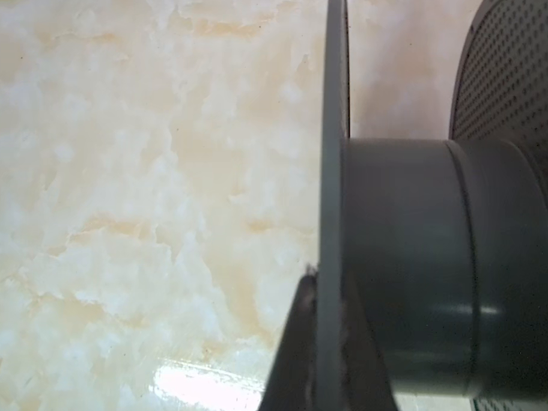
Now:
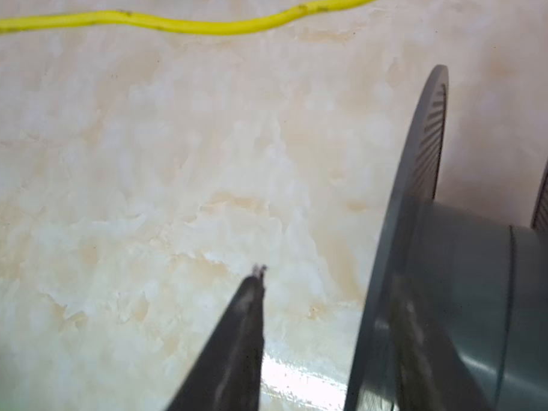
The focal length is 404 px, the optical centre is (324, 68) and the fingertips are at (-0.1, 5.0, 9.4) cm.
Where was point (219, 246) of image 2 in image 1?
[94, 281]
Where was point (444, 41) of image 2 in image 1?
[358, 37]
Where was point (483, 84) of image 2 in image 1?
[398, 84]
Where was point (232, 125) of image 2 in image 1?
[114, 134]
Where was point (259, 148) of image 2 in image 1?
[146, 161]
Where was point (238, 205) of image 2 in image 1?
[118, 230]
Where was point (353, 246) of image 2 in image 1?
[254, 272]
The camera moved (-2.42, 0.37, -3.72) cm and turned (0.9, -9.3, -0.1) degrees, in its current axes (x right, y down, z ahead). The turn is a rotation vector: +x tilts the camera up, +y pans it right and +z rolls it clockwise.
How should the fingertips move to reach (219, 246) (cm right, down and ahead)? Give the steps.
Match in image 1: (94, 281)
Lens distortion: small
With the camera's turn undone = (94, 281) rotated by (-0.9, 9.3, 0.1) degrees = (172, 273)
Shift in x = 172 − 219 = -47 px
Pixels from centre = 172 − 324 = -152 px
Depth = (focal length × move right − pixels from centre × move ahead) ÷ shift = (404 × (-2.42) − (-152) × (-3.72)) ÷ (-47) = (-977.68 − 565.44) ÷ (-47) = -1543.12 ÷ (-47) = 32.8 cm
Right of the camera ≈ -8.5 cm
Down from the camera ≈ 13.4 cm
From the fingertips = (right, down, depth) − fingertips = (-8.5, 13.4, 32.8) − (-0.1, 5.0, 9.4) = (-8.4, 8.4, 23.4) cm
Between the fingers? no
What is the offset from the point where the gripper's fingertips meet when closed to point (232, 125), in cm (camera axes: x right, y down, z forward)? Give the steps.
Match in image 1: (114, 134)
Lens distortion: small
With the camera's turn undone = (114, 134) rotated by (-0.9, 9.3, 0.1) degrees = (191, 136)
Shift in x = 191 − 232 = -41 px
Pixels from centre = 191 − 324 = -133 px
Depth = (focal length × move right − pixels from centre × move ahead) ÷ shift = (404 × (-2.42) − (-133) × (-3.72)) ÷ (-41) = (-977.68 − 494.76) ÷ (-41) = -1472.44 ÷ (-41) = 35.9 cm
Right of the camera ≈ -8.1 cm
Down from the camera ≈ 4.7 cm
From the fingertips = (right, down, depth) − fingertips = (-8.1, 4.7, 35.9) − (-0.1, 5.0, 9.4) = (-8.0, -0.3, 26.5) cm
Between the fingers? no
